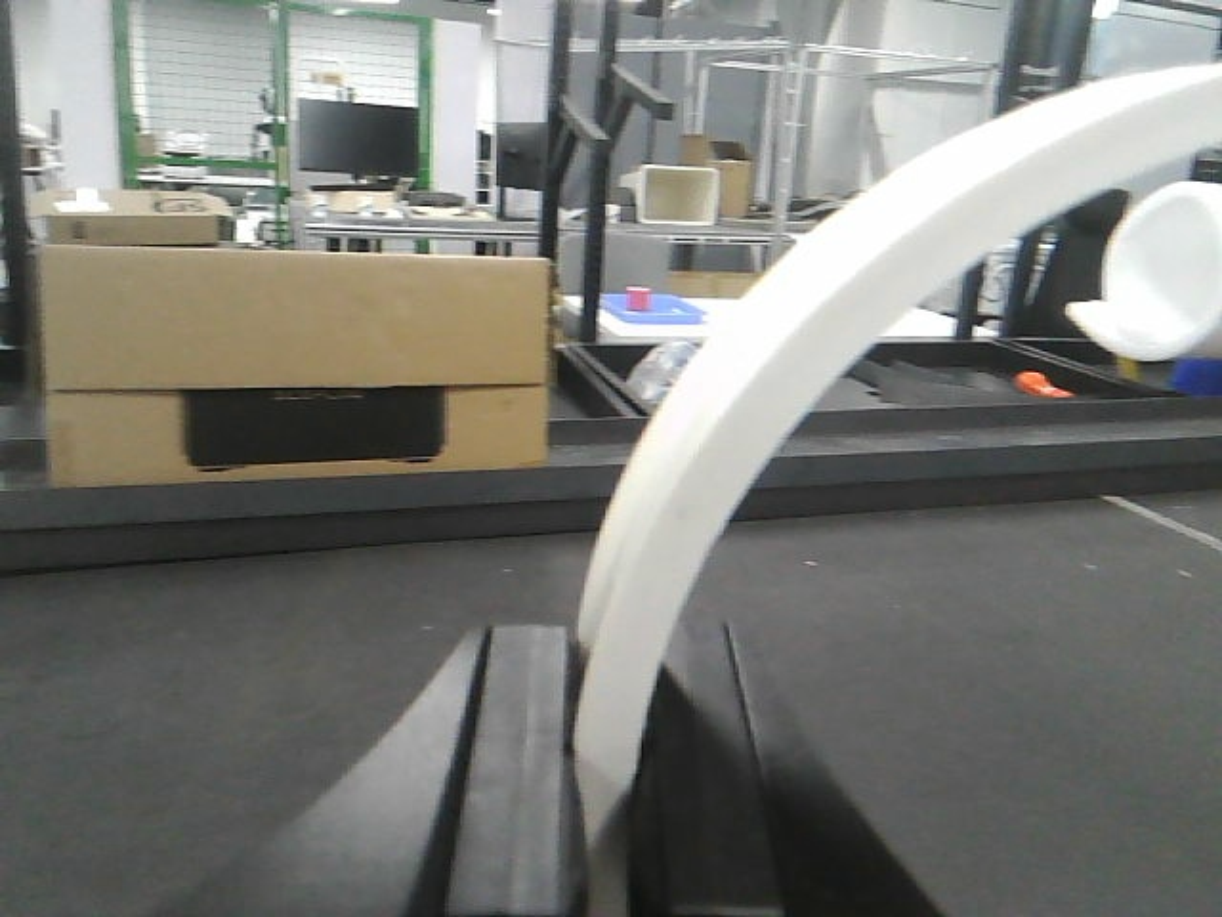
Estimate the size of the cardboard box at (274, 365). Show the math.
Actual size ≈ 46.8 cm
Edges: (44, 365), (547, 365)
Size in the image = 547 − 44 = 503 px
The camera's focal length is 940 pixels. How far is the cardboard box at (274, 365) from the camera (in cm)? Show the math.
Depth = focal length × actual size / size in the image = 940 × 46.8 / 503 = 87.5 cm
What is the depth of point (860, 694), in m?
0.769
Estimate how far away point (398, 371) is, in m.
0.961
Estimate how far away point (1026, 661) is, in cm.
83.2
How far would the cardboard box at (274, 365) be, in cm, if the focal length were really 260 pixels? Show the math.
Depth = focal length × actual size / size in the image = 260 × 46.8 / 503 = 24.2 cm
